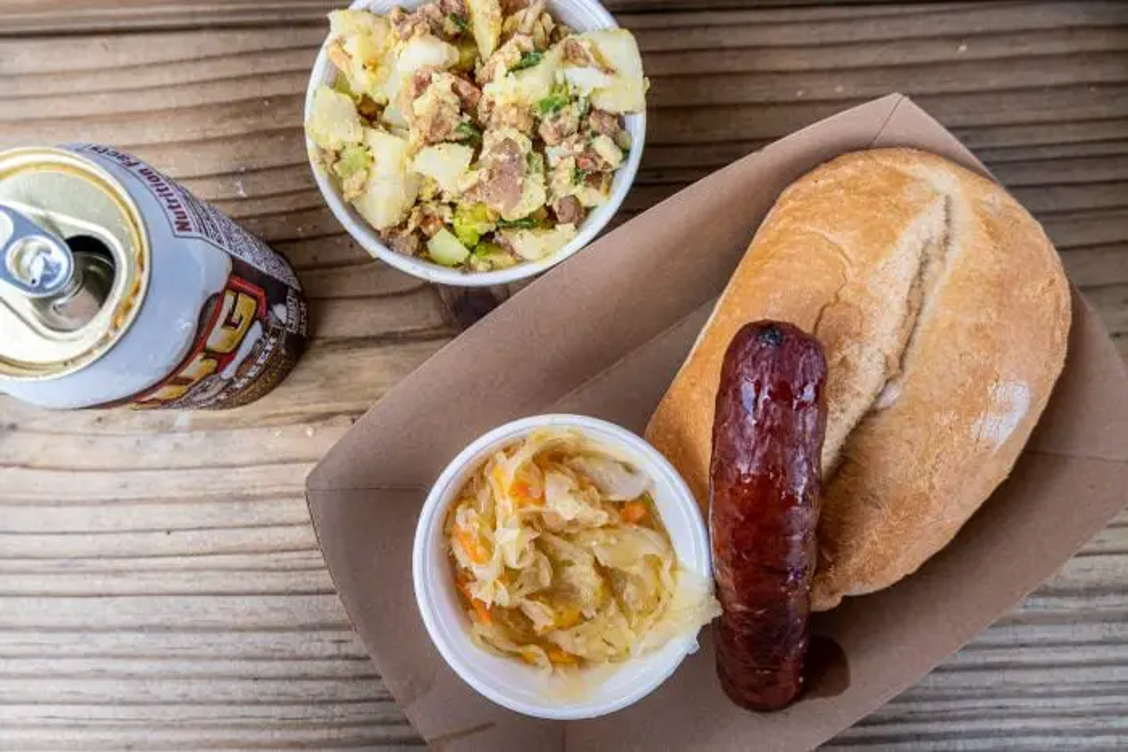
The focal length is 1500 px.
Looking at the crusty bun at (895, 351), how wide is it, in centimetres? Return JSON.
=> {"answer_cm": 9.3}
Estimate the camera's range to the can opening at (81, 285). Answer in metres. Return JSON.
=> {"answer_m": 0.356}
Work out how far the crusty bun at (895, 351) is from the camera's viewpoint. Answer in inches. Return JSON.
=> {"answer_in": 15.7}
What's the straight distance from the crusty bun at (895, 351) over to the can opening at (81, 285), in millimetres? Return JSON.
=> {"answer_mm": 208}
